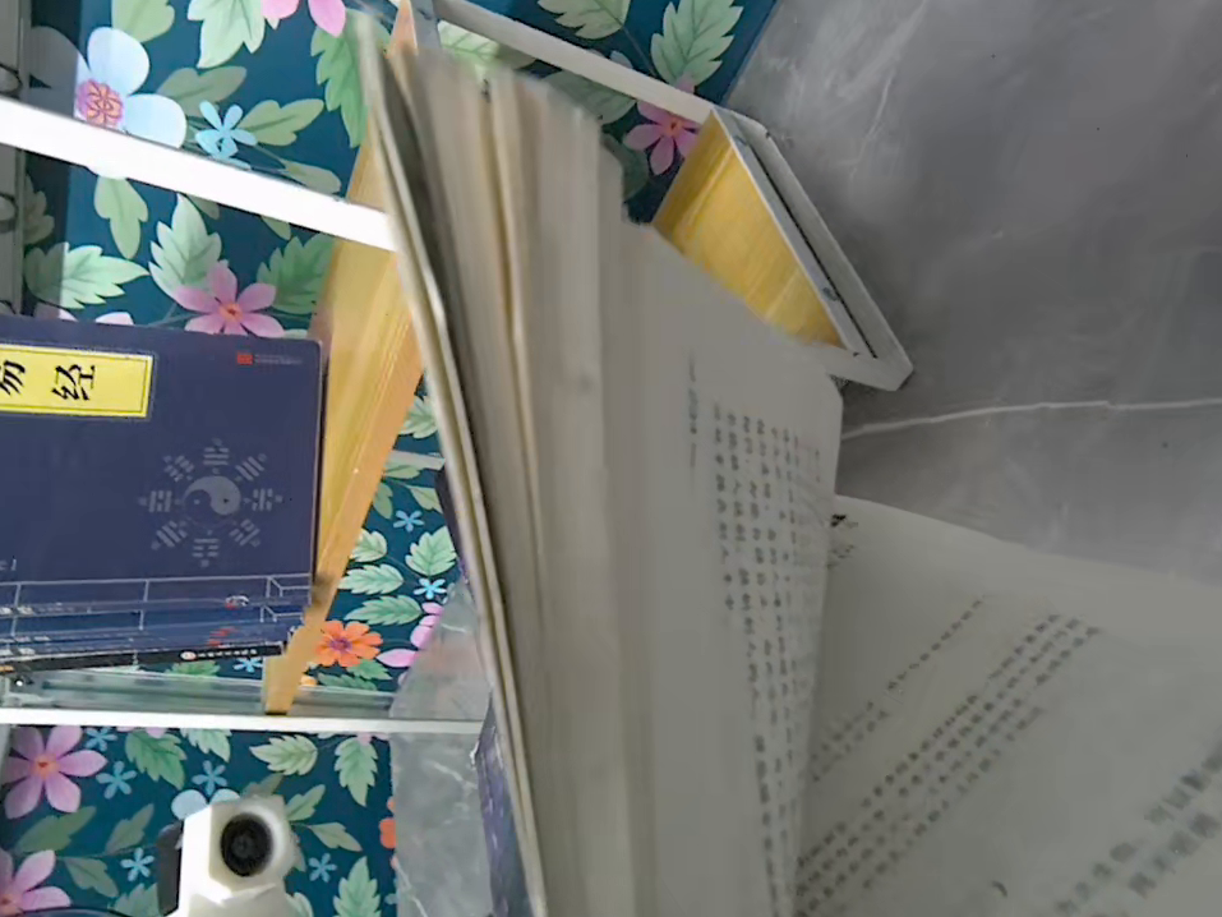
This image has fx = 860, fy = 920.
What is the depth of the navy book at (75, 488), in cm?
39.7
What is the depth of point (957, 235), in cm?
35.7
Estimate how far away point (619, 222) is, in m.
0.105
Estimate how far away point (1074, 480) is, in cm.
29.8
